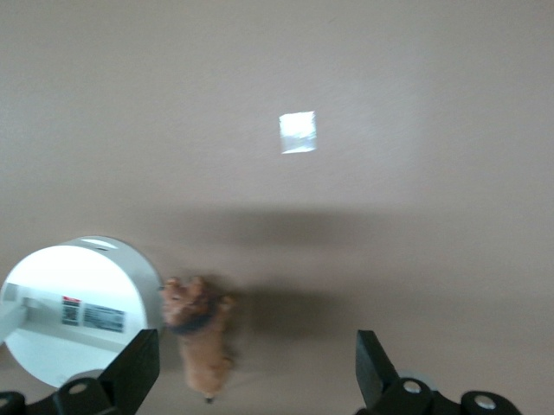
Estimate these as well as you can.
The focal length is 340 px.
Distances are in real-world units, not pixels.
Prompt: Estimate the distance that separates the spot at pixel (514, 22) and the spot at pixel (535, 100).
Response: Somewhere around 5.8cm.

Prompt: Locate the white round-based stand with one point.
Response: (73, 320)

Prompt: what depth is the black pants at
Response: I can't see the black pants here.

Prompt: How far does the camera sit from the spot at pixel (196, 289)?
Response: The depth is 22.7cm.

